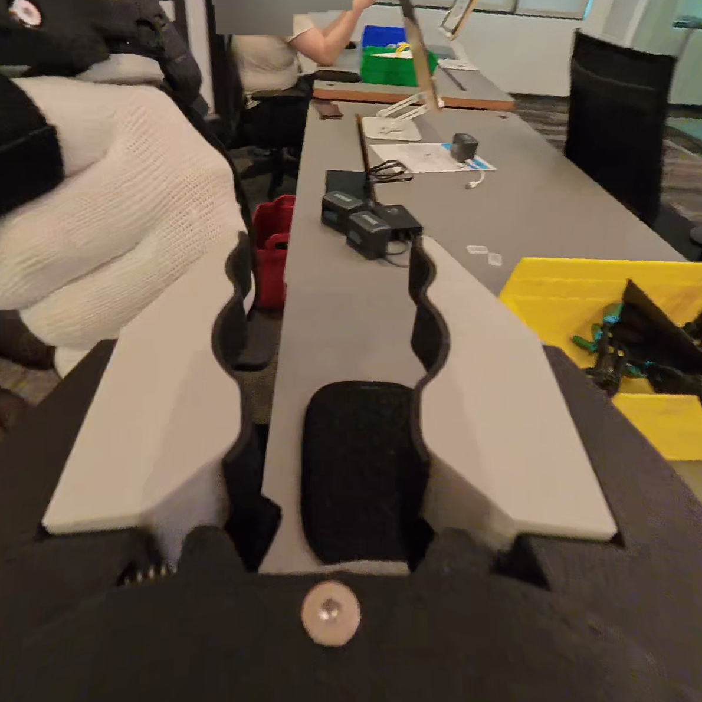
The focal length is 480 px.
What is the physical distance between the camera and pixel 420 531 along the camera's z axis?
0.388 m

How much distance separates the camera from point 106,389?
8.1 centimetres

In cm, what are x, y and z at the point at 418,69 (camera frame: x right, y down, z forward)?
(19.7, -83.9, 131.8)

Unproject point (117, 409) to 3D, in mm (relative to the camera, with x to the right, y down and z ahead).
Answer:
(-38, 9, 77)

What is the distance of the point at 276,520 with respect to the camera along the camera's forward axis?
395 mm

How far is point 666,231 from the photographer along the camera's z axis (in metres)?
1.525

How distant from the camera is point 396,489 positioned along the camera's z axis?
1.348ft

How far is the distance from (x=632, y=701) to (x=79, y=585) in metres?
0.058

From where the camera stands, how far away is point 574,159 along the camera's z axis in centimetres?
146.2

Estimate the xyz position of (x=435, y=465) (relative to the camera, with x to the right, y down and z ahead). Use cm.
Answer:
(1.2, 1.6, 7.3)

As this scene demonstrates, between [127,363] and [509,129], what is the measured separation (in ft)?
5.730

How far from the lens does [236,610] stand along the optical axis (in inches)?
2.11

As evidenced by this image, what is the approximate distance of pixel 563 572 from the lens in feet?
0.205

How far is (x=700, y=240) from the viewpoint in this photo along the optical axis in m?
1.158
